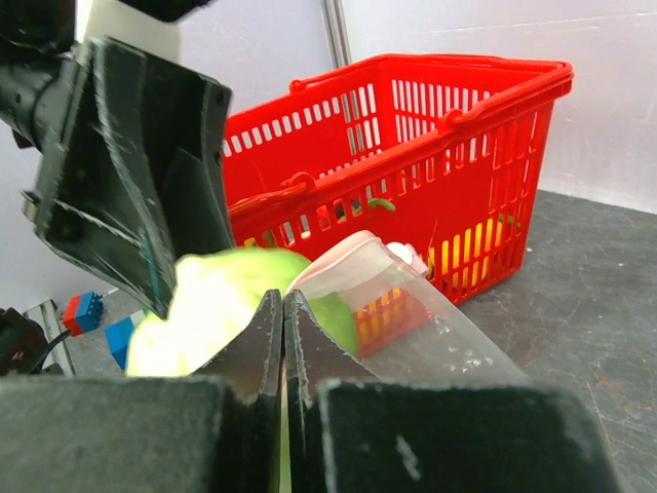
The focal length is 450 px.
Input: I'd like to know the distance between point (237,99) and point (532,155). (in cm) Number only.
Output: 58
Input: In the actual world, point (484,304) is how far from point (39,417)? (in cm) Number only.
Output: 54
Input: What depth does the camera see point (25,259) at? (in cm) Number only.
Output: 71
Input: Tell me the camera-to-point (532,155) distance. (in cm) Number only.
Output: 45
